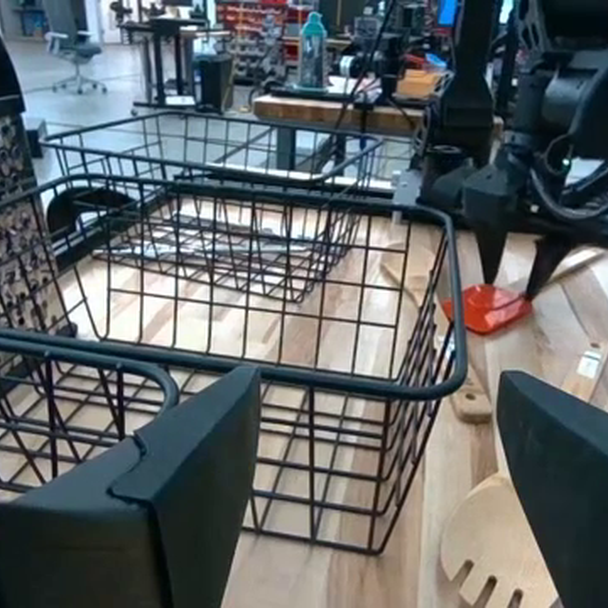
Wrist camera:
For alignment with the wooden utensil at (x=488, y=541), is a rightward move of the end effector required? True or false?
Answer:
True.
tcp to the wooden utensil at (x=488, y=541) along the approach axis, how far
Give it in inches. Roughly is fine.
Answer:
5 inches.
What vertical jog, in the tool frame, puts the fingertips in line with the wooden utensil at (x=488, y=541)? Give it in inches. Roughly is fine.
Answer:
Down by 7 inches.
